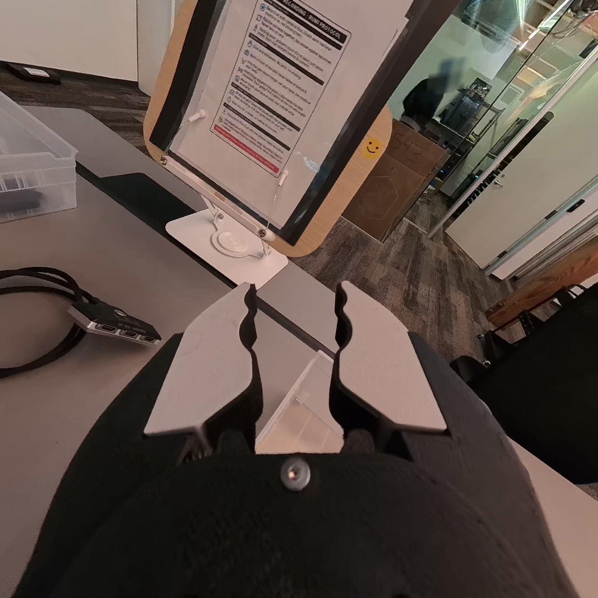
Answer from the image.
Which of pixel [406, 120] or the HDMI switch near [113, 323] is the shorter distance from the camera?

The HDMI switch near [113, 323] is closer.

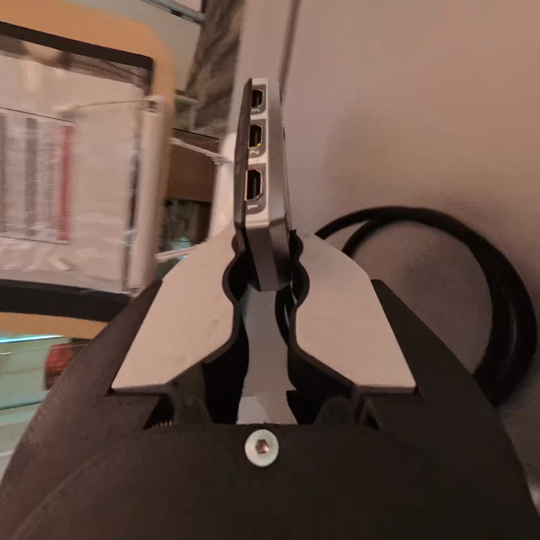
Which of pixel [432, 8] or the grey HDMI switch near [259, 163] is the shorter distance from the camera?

The grey HDMI switch near [259, 163] is closer.

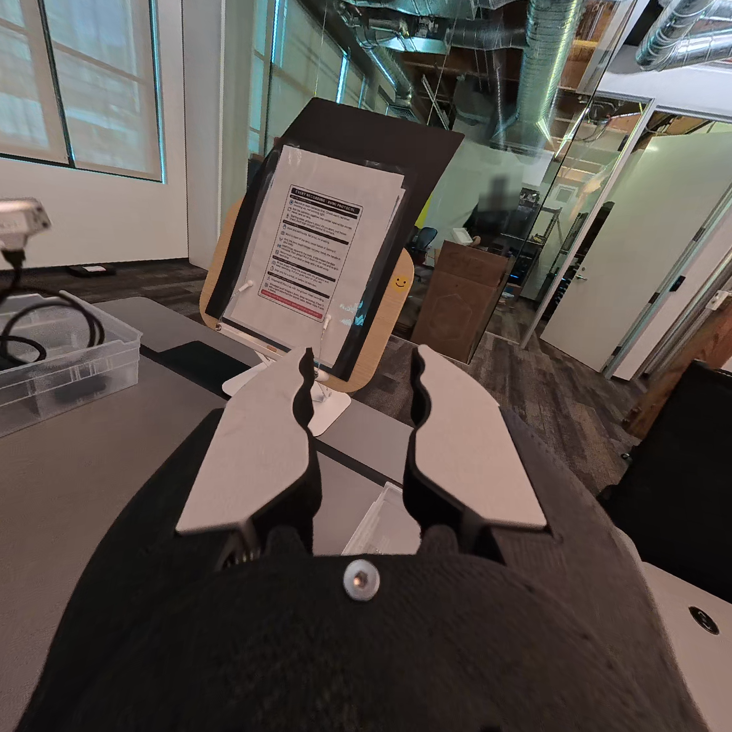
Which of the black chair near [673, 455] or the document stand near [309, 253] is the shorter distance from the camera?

The document stand is closer.

